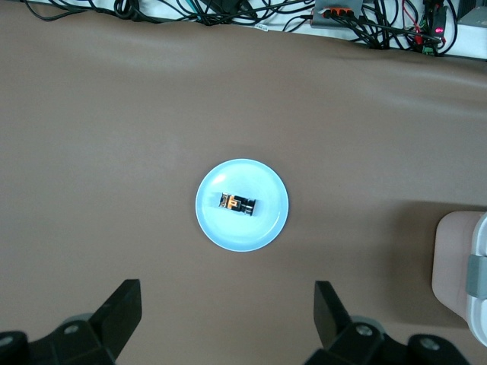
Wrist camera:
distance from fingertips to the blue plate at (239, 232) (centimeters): 44.2
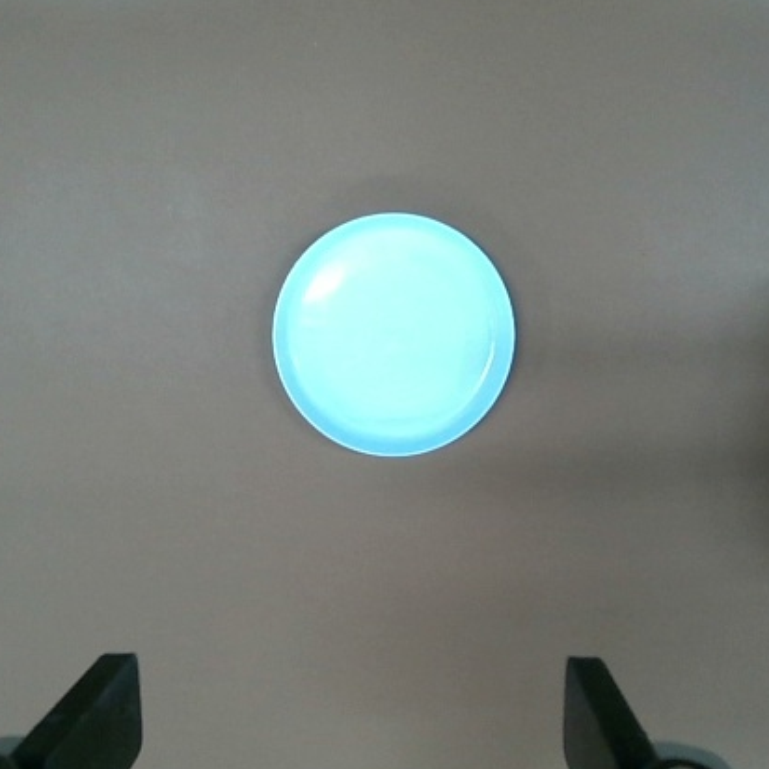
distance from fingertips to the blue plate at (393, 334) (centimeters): 42.4
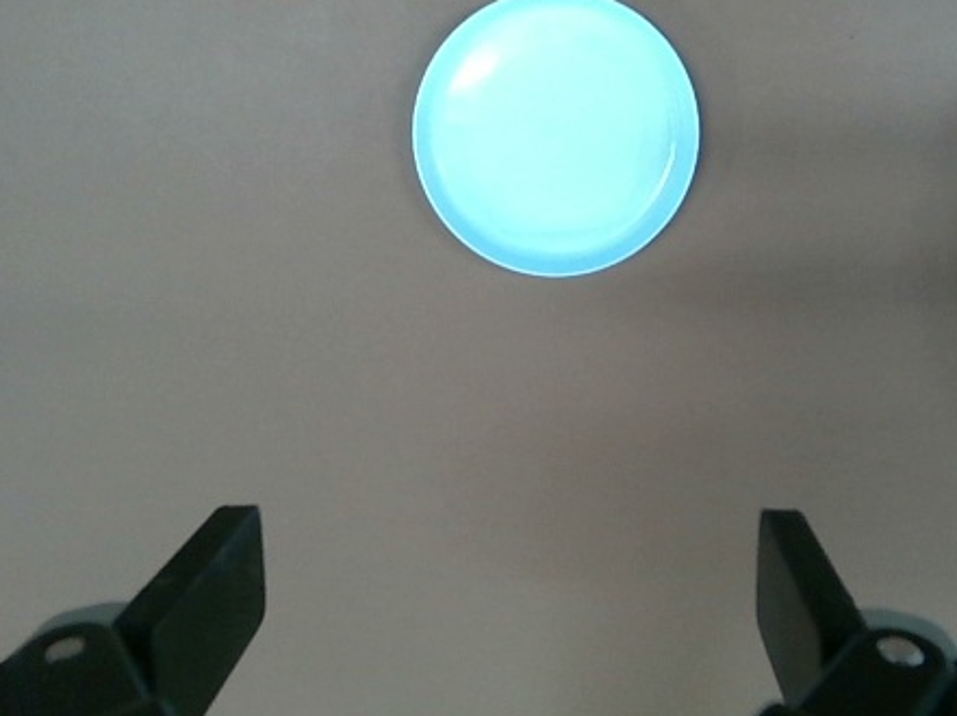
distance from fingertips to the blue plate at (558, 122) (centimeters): 41.6
